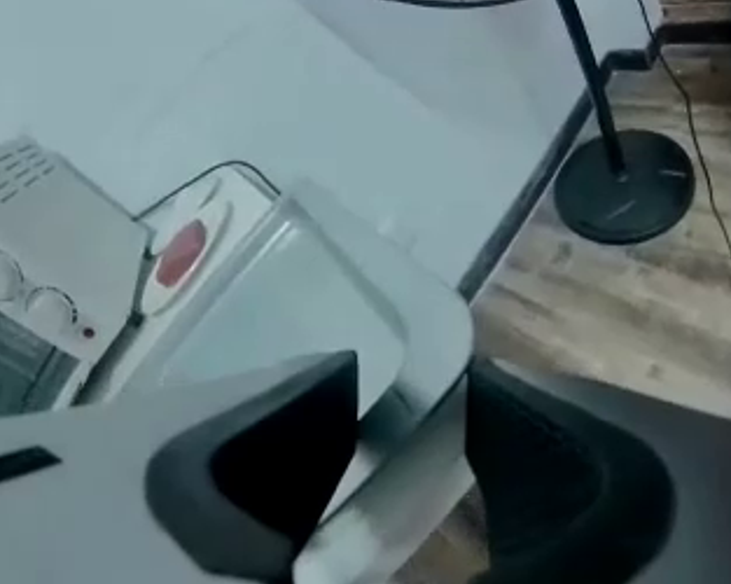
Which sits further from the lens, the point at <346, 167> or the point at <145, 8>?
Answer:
the point at <346, 167>
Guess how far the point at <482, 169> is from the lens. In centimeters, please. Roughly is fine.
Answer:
84 cm
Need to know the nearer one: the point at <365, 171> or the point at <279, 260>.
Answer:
the point at <279, 260>
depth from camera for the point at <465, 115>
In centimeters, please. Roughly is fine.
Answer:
75 cm
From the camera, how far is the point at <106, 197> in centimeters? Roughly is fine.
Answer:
50 cm
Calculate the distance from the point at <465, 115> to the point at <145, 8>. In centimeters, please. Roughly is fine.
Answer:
70 cm
